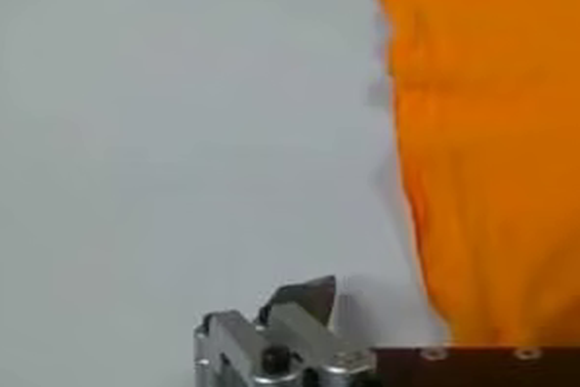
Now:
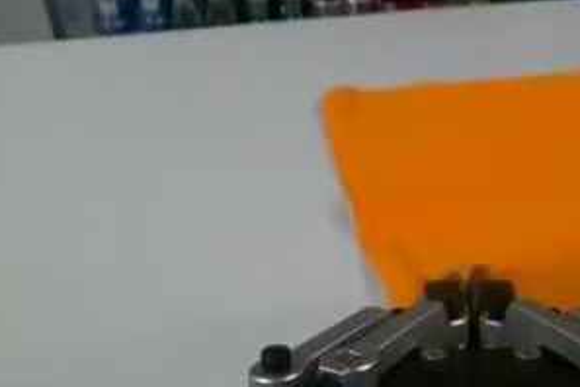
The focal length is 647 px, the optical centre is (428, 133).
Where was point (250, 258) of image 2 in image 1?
[292, 84]
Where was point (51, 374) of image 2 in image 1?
[70, 161]
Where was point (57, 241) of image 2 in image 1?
[98, 45]
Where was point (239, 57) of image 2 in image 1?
out of view
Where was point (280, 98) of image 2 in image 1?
out of view
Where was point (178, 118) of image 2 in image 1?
out of view
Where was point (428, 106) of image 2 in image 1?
out of view
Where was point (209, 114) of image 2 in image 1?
out of view
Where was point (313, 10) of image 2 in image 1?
out of view
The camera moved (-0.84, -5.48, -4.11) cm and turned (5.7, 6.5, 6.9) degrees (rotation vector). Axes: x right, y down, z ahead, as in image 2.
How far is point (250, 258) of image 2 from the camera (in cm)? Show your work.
Same point in image 1: (292, 84)
Lens distortion: small
Without the rotation = (292, 84) rotated by (-5.7, -6.5, -6.9) degrees = (212, 170)
Shift in y = 170 − 258 = -88 px
Pixels from centre = 170 − 133 = 37 px
Depth = (focal length × move down − pixels from centre × move ahead) ÷ shift = (647 × (-5.48) − 37 × (-4.11)) ÷ (-88) = (-3545.56 − (-152.07)) ÷ (-88) = -3393.49 ÷ (-88) = 38.6 cm
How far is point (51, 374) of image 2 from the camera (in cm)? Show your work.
Same point in image 1: (70, 161)
Lens distortion: small
Without the rotation = (70, 161) rotated by (-5.7, -6.5, -6.9) degrees = (-28, 282)
Shift in y = 282 − 374 = -92 px
Pixels from centre = 282 − 133 = 149 px
Depth = (focal length × move down − pixels from centre × move ahead) ÷ shift = (647 × (-5.48) − 149 × (-4.11)) ÷ (-92) = (-3545.56 − (-612.39)) ÷ (-92) = -2933.17 ÷ (-92) = 31.9 cm
